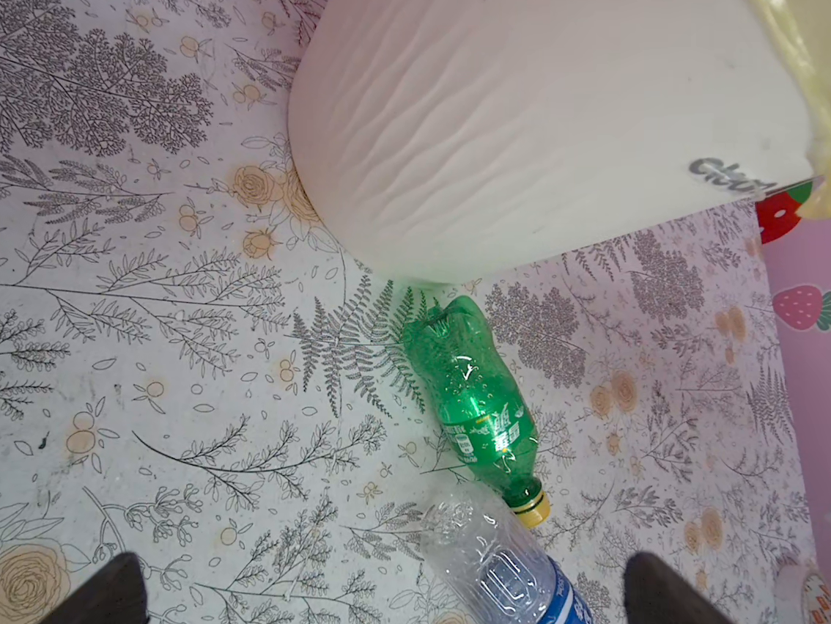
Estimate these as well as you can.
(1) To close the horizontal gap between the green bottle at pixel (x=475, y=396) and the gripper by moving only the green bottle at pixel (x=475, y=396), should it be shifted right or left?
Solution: left
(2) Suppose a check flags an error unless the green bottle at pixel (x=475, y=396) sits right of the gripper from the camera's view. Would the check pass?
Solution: yes
